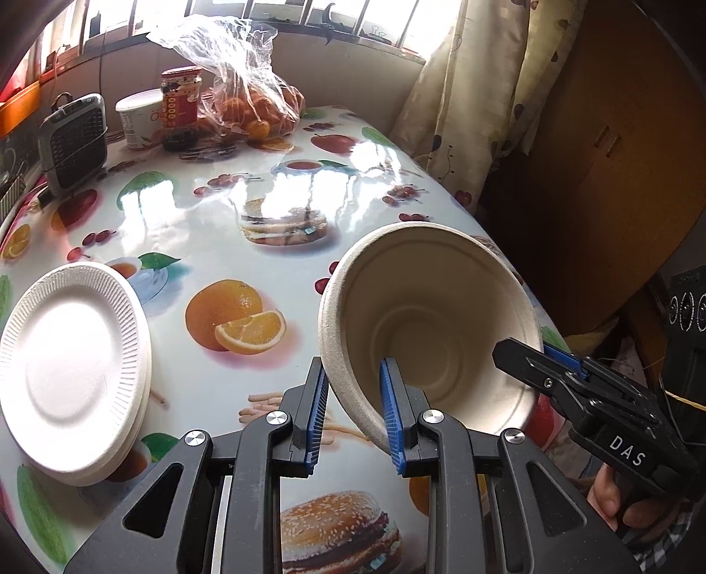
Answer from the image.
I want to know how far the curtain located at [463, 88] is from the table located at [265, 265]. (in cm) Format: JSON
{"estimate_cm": 57}
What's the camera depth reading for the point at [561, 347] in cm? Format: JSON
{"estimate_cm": 28}
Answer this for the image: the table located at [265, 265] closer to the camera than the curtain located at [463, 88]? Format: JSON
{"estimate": true}
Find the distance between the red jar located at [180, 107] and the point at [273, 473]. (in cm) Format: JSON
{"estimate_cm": 44}
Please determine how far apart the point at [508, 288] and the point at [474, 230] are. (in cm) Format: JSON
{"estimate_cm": 25}
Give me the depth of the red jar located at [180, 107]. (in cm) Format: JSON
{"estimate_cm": 26}
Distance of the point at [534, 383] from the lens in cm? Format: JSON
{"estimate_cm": 11}
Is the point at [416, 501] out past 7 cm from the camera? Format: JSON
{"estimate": true}
